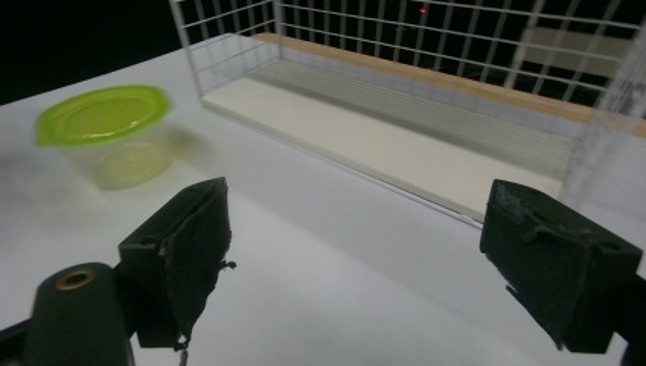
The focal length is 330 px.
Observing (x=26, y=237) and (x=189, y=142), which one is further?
(x=189, y=142)

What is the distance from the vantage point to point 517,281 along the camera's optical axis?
78 mm

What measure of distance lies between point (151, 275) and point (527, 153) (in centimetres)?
34.1

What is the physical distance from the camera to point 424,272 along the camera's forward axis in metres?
0.233

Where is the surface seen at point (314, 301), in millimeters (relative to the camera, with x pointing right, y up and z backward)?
(-5, -78, -217)

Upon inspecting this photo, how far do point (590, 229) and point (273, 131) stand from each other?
1.053ft

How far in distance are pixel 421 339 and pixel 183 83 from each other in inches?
17.98

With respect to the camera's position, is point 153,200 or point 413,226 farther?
point 153,200

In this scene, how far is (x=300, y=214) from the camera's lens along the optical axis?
27.8 cm

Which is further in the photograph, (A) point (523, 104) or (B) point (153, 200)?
(A) point (523, 104)

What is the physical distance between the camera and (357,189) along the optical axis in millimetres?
300

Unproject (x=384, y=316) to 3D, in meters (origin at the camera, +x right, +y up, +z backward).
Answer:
(0.039, -0.085, -0.209)

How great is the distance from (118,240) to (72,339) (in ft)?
0.799

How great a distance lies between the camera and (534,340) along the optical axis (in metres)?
0.195

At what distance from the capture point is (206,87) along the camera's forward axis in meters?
0.470

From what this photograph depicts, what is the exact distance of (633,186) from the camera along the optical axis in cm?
29.3

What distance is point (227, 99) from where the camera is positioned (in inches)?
16.09

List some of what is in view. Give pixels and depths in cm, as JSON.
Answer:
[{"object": "tub", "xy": [107, 133], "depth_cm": 26.7}]
